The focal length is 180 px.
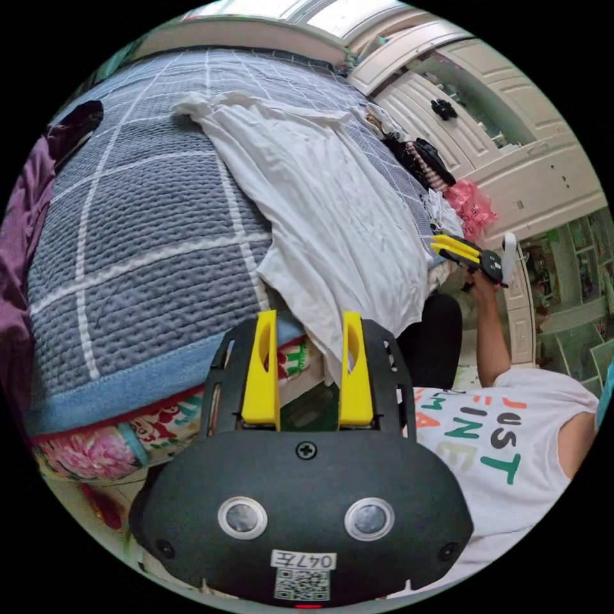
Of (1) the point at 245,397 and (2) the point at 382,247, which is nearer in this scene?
(1) the point at 245,397

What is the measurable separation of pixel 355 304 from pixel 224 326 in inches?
7.22

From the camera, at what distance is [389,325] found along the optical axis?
1.088ft

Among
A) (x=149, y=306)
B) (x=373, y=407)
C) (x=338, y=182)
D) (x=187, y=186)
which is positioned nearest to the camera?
(x=373, y=407)

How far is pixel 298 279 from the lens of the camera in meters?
0.222

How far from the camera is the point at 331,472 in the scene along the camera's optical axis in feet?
0.131

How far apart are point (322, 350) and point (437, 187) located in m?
1.132

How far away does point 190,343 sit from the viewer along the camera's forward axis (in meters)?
0.152

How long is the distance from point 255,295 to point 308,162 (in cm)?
31.2

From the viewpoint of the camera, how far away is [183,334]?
149 millimetres

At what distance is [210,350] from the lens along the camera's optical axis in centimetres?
16.0

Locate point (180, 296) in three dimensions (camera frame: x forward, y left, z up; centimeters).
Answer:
(15.4, 13.3, 1.6)

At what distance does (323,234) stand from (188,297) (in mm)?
210

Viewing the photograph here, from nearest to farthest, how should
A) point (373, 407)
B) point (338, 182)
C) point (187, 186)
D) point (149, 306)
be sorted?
point (373, 407) < point (149, 306) < point (187, 186) < point (338, 182)

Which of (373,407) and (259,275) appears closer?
(373,407)

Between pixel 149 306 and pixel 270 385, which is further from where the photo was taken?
pixel 149 306

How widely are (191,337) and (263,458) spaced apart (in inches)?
5.98

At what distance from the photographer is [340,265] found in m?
0.266

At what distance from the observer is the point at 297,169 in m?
0.274

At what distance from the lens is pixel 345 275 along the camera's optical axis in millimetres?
266

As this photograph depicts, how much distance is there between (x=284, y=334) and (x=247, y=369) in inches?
4.54

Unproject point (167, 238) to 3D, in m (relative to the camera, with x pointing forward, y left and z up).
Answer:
(0.154, 0.160, 0.082)

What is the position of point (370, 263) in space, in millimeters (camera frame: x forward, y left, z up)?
(310, -108, 89)
